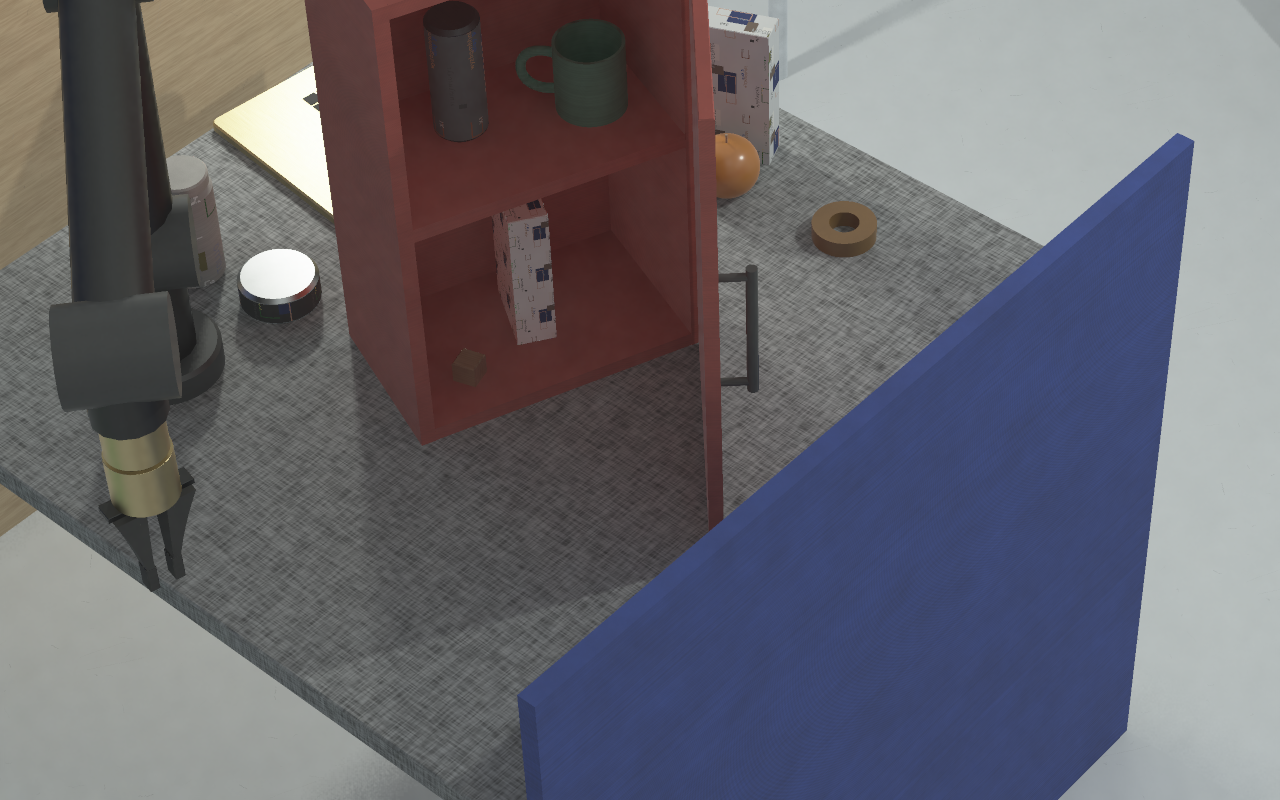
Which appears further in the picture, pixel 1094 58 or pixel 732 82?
pixel 1094 58

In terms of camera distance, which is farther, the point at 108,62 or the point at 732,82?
the point at 732,82

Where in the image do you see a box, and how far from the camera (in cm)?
[525, 271], 311.6 cm

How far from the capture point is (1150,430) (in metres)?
3.316

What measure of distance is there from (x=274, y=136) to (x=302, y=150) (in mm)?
41

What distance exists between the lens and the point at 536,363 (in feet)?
10.372

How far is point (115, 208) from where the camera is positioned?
2.700 meters

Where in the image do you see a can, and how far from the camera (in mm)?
(279, 286), 3228 mm

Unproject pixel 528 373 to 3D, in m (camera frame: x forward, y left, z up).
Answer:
(3.151, 0.111, 0.026)

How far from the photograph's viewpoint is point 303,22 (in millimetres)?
3962

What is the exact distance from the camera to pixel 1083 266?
299.9 cm

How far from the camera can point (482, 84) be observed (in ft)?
9.760

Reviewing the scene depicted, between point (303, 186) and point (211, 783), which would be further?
point (211, 783)

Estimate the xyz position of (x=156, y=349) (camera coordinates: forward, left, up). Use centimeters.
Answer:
(261.6, 40.1, 4.2)

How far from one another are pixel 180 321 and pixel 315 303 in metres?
0.173

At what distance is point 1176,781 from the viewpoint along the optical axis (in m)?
3.627

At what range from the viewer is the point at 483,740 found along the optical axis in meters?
2.833

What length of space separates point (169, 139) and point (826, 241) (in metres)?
0.985

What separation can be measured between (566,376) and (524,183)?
0.261 meters
